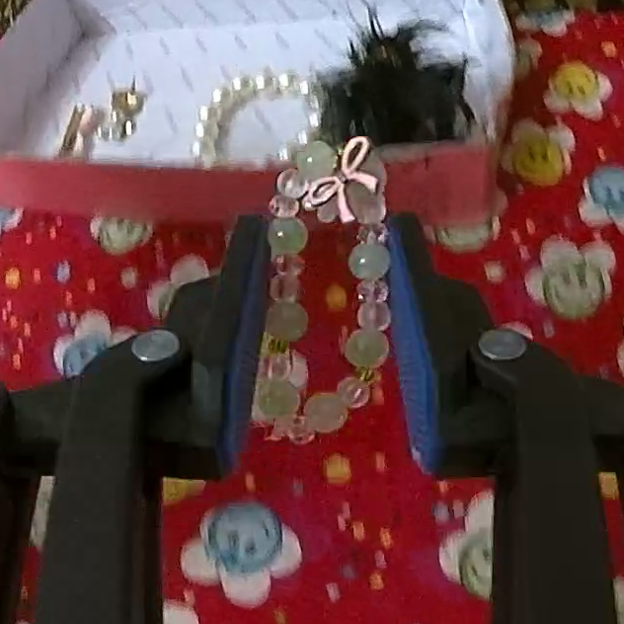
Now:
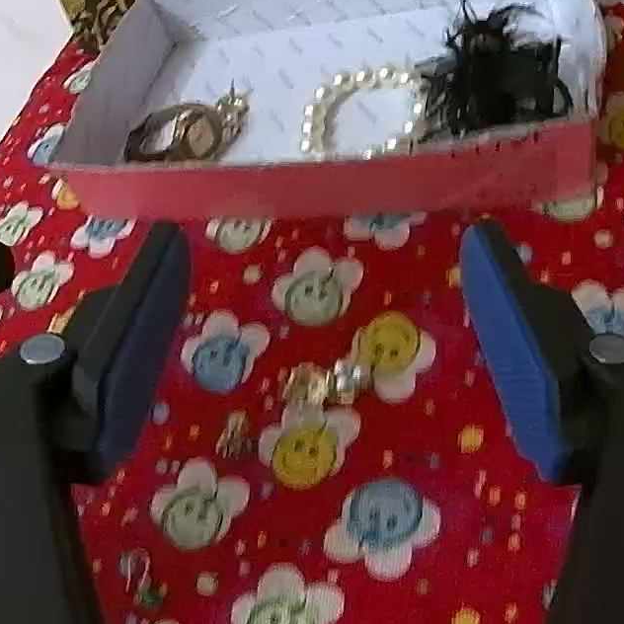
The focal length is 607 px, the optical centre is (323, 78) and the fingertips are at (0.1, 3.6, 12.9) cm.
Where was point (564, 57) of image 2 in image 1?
[472, 79]
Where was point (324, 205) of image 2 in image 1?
[208, 212]
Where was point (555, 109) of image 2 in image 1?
[455, 131]
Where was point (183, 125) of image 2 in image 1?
[79, 118]
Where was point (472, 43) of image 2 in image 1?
[375, 58]
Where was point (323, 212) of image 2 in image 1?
[206, 219]
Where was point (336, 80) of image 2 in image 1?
[235, 84]
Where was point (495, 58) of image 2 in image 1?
[398, 75]
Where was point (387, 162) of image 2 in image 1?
[277, 173]
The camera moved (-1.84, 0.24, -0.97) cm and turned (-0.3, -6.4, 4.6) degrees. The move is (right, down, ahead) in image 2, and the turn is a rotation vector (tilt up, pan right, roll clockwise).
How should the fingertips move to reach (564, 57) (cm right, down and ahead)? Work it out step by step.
In image 1: (472, 79)
Lens distortion: too large to triangulate
Depth ≈ 29.9 cm
Right of the camera ≈ 12.6 cm
Down from the camera ≈ -1.1 cm
From the fingertips = (right, down, depth) − fingertips = (12.6, -1.1, 29.9) − (0.1, 3.6, 12.9) = (12.5, -4.7, 17.0) cm
Between the fingers? no
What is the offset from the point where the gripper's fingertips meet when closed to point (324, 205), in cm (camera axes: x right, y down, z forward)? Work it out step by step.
In image 1: (208, 212)
Lens distortion: too large to triangulate
Depth ≈ 28.2 cm
Right of the camera = (x − centre x) × depth / focal length = (324 − 323) × 28.2 / 607 = 0.0 cm
Down from the camera = (y − centre y) × depth / focal length = (205 − 78) × 28.2 / 607 = 5.9 cm
From the fingertips = (right, down, depth) − fingertips = (0.0, 5.9, 28.2) − (0.1, 3.6, 12.9) = (-0.1, 2.3, 15.3) cm
Between the fingers? no
